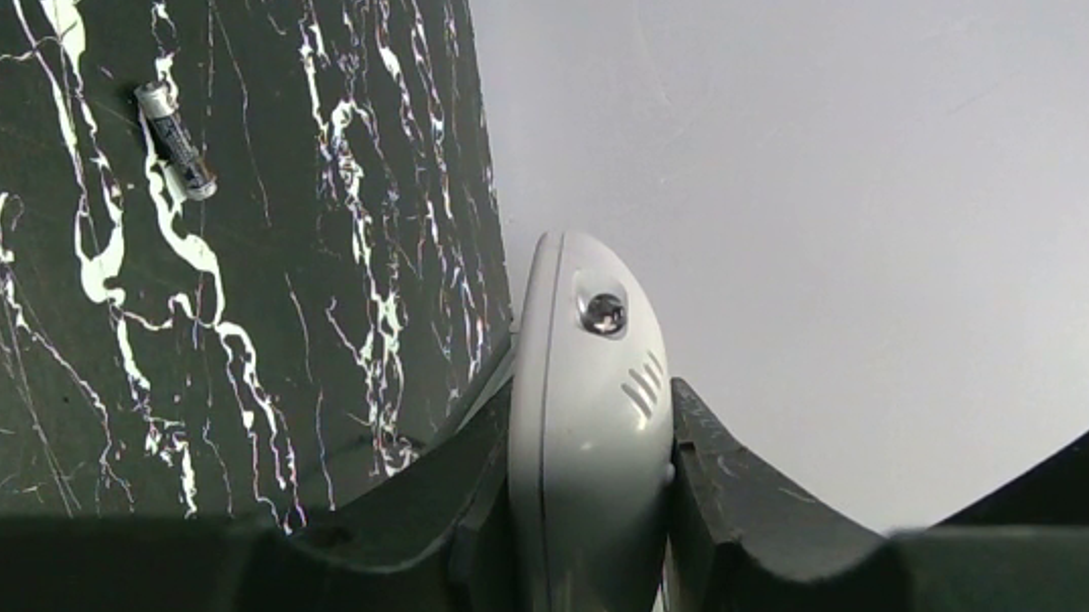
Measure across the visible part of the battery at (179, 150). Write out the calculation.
Real size: about 4.3 cm
Edges: (146, 85), (204, 196)
Size in the image = sqrt((204 - 146)^2 + (196 - 85)^2) = 125 px
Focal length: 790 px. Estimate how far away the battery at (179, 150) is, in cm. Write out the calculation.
Distance from the camera = focal length * real size / size in the image = 790 * 4.3 / 125 = 27.2 cm
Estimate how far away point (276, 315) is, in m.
0.34
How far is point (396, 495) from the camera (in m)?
0.09
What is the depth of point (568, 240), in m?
0.11
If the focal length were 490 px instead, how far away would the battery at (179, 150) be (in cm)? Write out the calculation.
Distance from the camera = focal length * real size / size in the image = 490 * 4.3 / 125 = 16.9 cm
